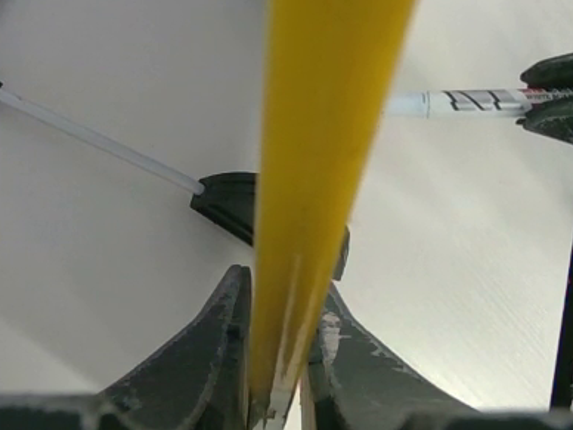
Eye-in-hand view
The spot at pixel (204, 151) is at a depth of 10.7 inches.
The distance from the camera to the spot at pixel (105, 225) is 9.2 inches.
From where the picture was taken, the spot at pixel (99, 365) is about 8.5 inches away.
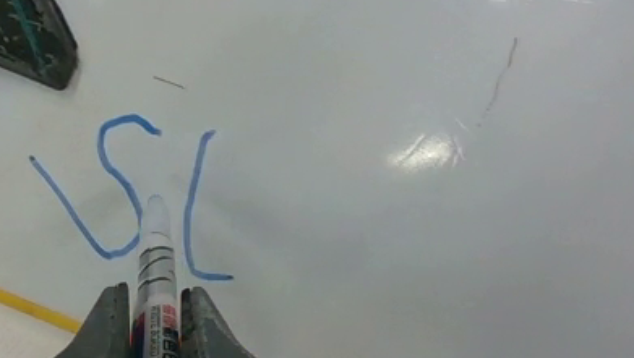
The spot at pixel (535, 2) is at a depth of 7.7 inches.
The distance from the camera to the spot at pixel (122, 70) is 8.3 inches.
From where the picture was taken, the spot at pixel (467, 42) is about 7.9 inches away.
